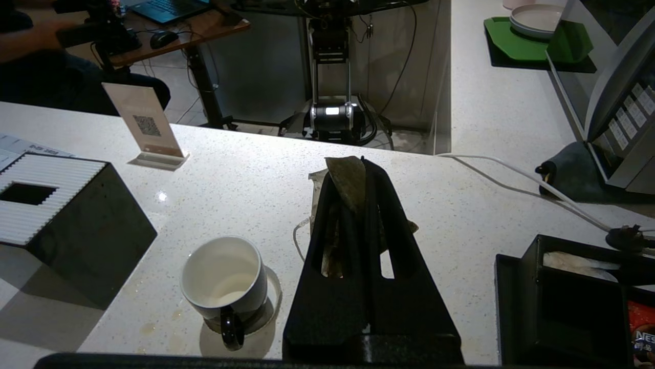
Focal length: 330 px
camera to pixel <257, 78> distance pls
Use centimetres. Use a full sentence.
Pixel <257, 78> appears at a camera distance of 181.6cm.
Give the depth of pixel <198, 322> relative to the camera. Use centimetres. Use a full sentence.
Relative to the camera, pixel <198, 322> sits at a depth of 42.5cm.
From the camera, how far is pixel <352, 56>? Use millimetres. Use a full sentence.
Along the camera's viewing axis, pixel <352, 56> is 1642mm out.
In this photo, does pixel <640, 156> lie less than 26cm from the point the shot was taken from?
no
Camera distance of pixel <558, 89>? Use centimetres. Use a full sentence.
Pixel <558, 89> appears at a camera distance of 74.0cm.
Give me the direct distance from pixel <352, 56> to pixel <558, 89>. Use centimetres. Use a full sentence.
The 3D distance between pixel <352, 56> and pixel <558, 89> comes to 108.0cm.
